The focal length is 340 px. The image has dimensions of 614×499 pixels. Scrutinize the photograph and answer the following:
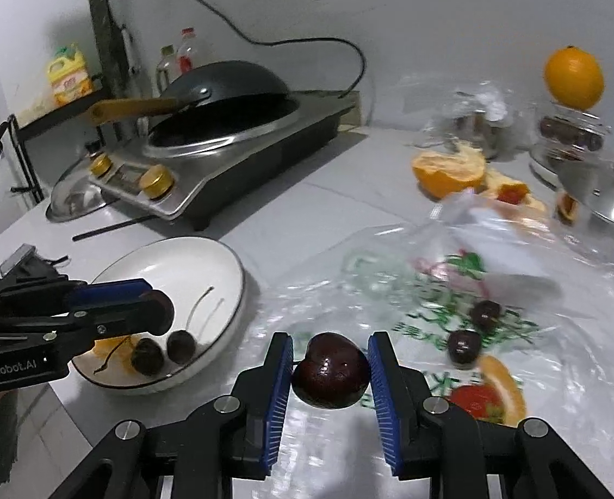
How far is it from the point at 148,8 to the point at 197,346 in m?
1.059

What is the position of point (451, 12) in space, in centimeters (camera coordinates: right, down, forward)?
(24.6, -42.4, 44.3)

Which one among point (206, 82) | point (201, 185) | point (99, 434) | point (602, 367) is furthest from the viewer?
point (206, 82)

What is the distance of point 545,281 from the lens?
191 millimetres

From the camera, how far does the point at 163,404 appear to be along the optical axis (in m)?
0.223

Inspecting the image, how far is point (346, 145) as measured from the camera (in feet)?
1.915

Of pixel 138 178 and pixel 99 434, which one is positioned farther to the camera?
pixel 138 178

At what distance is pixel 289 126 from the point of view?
45.1 cm

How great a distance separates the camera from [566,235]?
0.295m

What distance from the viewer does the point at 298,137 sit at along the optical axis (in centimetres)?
47.2

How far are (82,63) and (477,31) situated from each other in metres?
1.127

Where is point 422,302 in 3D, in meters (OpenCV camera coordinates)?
(0.098, 0.045, 0.271)

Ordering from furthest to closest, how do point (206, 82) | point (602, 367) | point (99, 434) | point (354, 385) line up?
point (206, 82)
point (99, 434)
point (602, 367)
point (354, 385)

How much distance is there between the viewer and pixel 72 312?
139 millimetres

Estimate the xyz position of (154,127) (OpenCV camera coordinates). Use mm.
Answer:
(-283, -222, 541)

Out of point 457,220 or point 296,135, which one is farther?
point 296,135

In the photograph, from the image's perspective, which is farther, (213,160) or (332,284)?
(213,160)

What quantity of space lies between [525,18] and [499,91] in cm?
17.0

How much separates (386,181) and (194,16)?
723 millimetres

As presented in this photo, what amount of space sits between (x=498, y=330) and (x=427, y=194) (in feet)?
0.769

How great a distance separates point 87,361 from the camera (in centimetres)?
23.6

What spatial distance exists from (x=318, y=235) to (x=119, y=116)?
0.281 meters

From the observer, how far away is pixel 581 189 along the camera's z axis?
0.265m
